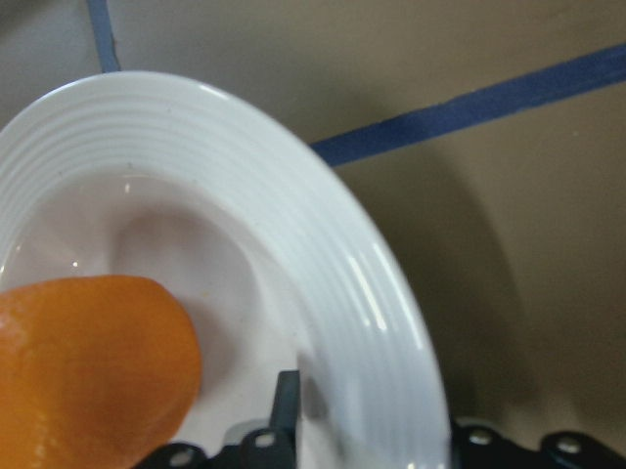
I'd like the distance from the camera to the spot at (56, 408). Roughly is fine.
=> 0.11 metres
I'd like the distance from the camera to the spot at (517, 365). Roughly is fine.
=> 0.14 metres
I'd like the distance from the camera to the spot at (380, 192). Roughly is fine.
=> 0.15 metres
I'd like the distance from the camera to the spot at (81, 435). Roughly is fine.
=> 0.12 metres
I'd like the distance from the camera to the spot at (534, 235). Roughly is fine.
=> 0.13 metres
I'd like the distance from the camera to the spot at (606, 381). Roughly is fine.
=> 0.13 metres
